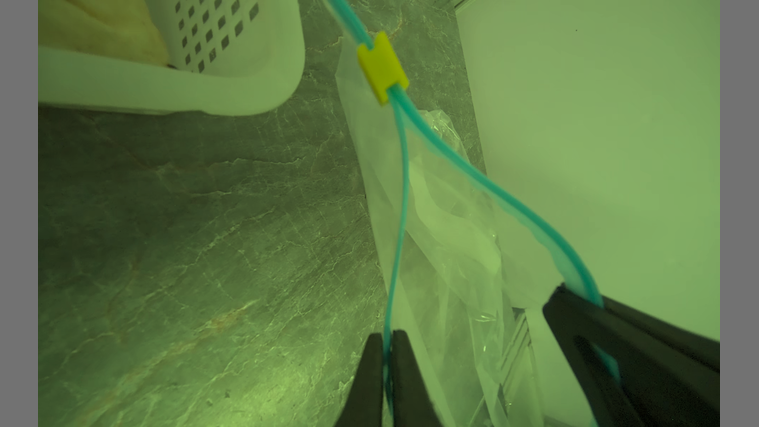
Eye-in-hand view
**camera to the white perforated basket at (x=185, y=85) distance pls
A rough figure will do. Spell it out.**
Eight centimetres.

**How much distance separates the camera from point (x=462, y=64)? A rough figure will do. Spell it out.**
Fifty-one centimetres.

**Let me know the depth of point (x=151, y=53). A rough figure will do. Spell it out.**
Ten centimetres.

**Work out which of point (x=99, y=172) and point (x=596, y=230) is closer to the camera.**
Point (x=99, y=172).

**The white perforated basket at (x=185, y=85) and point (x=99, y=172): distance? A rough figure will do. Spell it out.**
Eleven centimetres.

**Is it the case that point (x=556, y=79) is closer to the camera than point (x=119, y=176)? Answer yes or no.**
No.

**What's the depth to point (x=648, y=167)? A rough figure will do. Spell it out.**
Forty-two centimetres.

